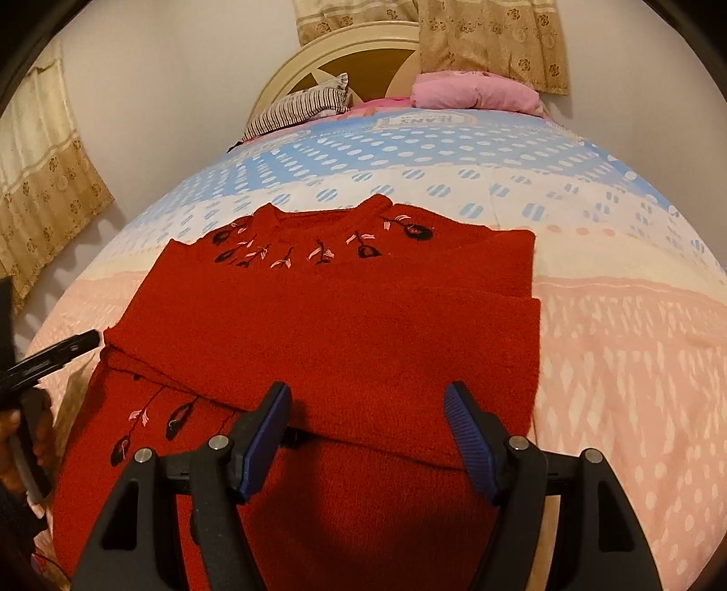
The vector from the small red knitted sweater at (x=346, y=318) to the pink pillow at (x=477, y=93) has a length of 1.113 m.
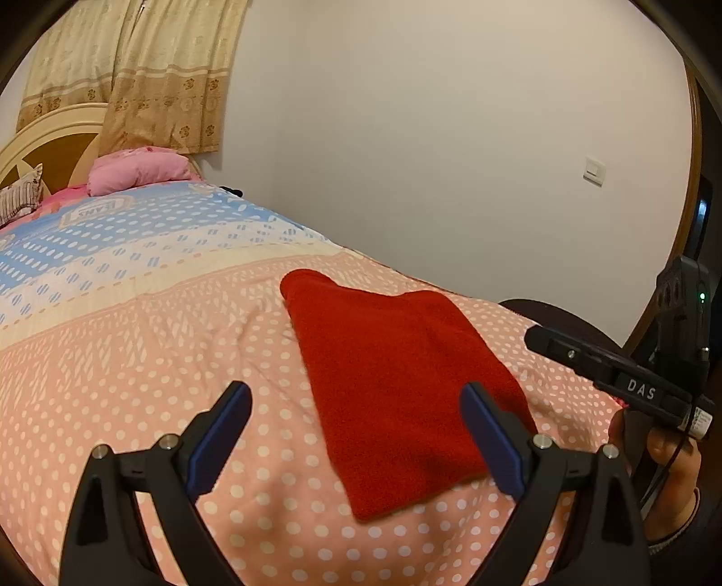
The vector from point (x=500, y=355) to the red fleece garment at (x=393, y=388) has a length of 0.218 m.
